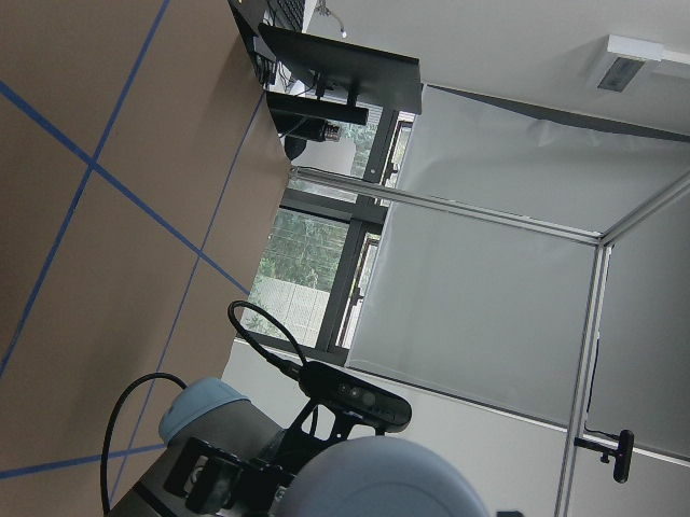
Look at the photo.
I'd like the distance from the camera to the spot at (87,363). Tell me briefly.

Depth: 743 millimeters.

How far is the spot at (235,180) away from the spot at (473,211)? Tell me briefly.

Roughly 968 millimeters.

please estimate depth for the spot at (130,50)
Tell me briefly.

Roughly 660 millimeters from the viewpoint.

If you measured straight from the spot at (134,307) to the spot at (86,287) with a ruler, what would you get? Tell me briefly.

About 143 millimeters apart.

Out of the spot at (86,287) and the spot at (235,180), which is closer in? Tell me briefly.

Closer: the spot at (86,287)

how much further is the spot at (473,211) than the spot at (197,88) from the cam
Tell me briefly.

Roughly 926 millimeters.

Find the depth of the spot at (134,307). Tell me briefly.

Looks like 832 millimeters.

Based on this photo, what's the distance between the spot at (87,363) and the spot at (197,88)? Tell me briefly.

Somewhere around 477 millimeters.

